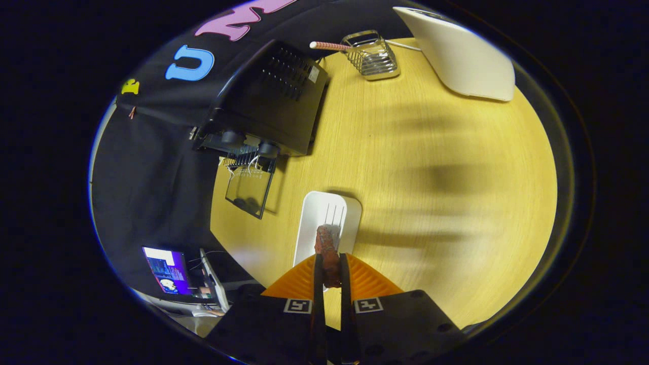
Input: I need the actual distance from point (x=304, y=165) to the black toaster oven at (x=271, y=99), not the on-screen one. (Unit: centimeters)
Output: Approximately 15.4 cm.
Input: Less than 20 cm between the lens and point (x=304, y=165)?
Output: No.
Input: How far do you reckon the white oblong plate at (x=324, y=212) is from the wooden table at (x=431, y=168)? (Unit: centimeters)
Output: Approximately 16.8 cm.
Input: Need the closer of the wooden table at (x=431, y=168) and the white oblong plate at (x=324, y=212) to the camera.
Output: The wooden table.
